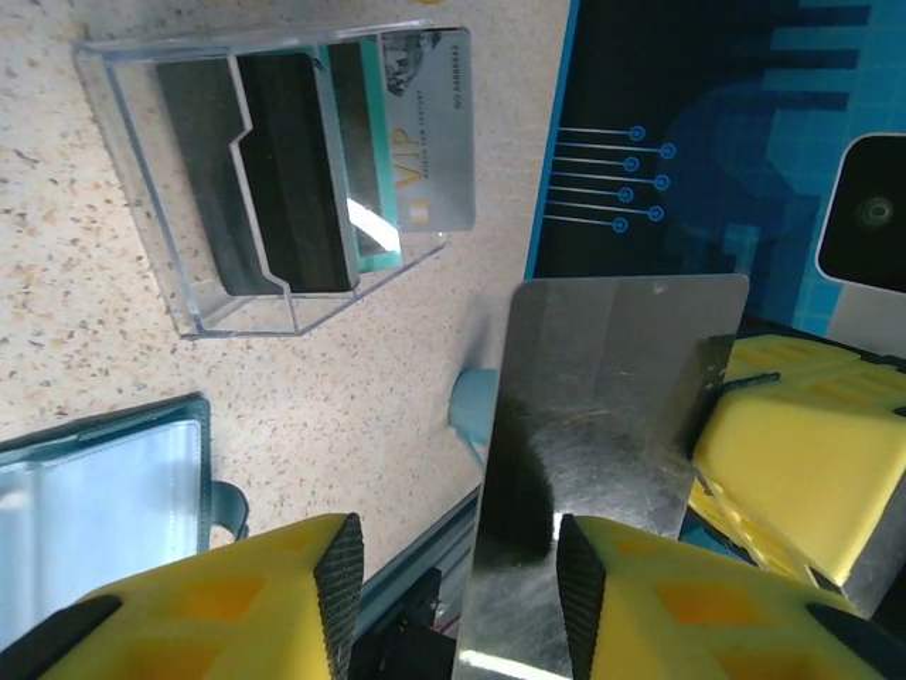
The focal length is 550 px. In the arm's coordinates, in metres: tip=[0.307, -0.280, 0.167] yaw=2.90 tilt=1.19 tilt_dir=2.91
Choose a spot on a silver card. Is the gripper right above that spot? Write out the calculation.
Silver card: at (609, 383)
Where the gripper would land: (460, 541)
Offset right in the picture ≈ 0.022 m
Offset up in the picture ≈ 0.023 m
Picture right, in the arm's axes = (cos(yaw), sin(yaw)) = (cos(2.90), sin(2.90)) = (-0.971, 0.239)
Picture up, in the arm's axes = (-sin(yaw), cos(yaw)) = (-0.239, -0.971)
Move = offset right × picture right + offset up × picture up = 0.022 × (-0.971, 0.239) + 0.023 × (-0.239, -0.971) = (-0.027, -0.017) m
Goal = tip + move = (0.307, -0.280) + (-0.027, -0.017) = (0.280, -0.297) m
Distance to move = √((-0.027)² + (-0.017)²) = 0.032 m
Lined up (within 0.02 m)? 0.032 ≥ 0.02, so no
